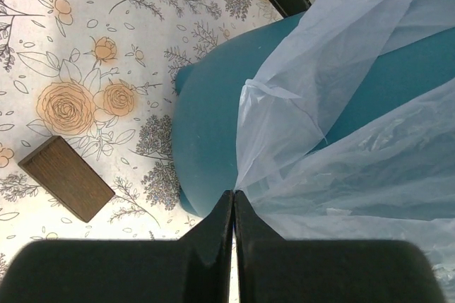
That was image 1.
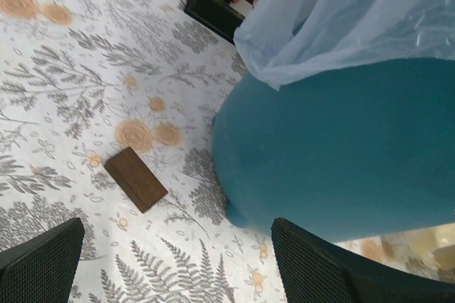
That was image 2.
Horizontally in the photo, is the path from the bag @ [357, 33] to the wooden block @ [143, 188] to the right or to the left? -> left
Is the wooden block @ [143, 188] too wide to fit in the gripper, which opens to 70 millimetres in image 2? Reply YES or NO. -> NO
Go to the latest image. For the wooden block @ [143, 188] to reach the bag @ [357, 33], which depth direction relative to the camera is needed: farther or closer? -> closer
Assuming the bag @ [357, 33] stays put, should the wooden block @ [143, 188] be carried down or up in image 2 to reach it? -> up
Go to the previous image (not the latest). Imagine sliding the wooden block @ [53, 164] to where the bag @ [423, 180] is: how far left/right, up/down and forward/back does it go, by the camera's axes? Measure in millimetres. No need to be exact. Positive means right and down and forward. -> [+203, +5, -72]
